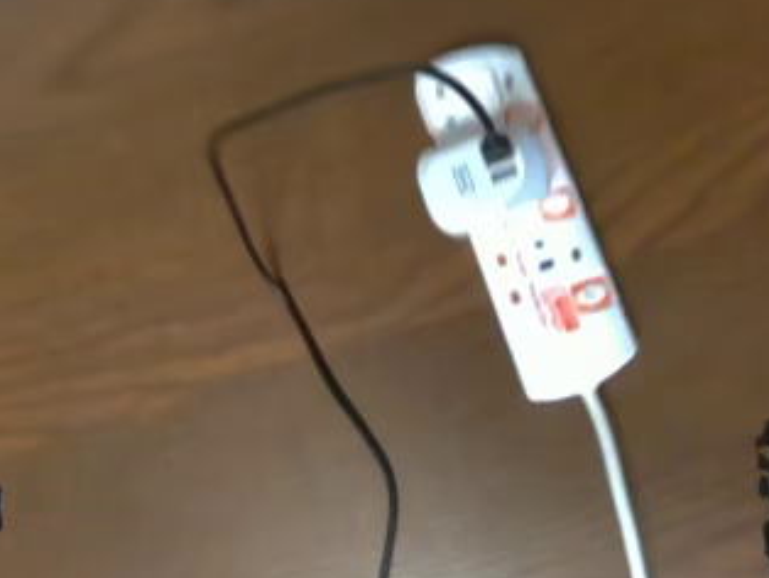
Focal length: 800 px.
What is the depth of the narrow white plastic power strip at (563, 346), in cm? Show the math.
Actual span ≈ 6.5 cm
Edges: (517, 366), (625, 321)
Span in pixels = √((625 − 517)² + (366 − 321)²) = 117 px
Distance from the camera = focal length × actual span ÷ span in pixels = 800 × 6.5 ÷ 117 = 44.4 cm
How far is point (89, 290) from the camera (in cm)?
54.8
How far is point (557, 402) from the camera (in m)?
0.459
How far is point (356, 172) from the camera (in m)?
0.516
